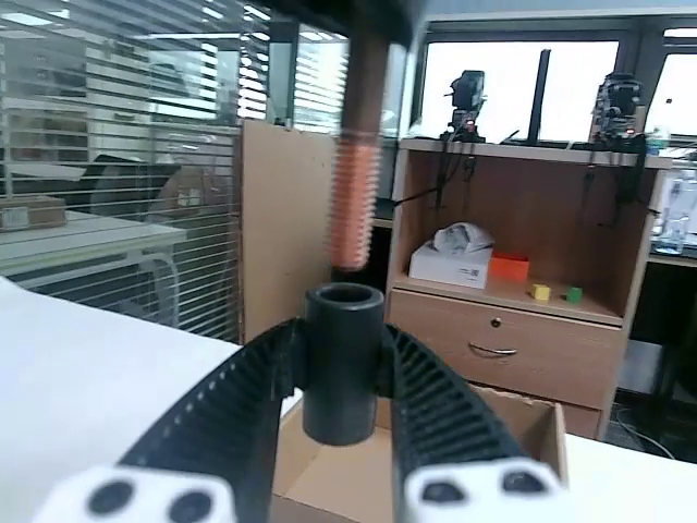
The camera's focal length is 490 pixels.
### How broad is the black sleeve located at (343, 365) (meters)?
0.02 m or so.

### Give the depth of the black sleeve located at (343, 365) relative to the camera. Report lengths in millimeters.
127 mm from the camera.

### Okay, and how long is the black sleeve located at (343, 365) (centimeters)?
Maybe 4 cm.

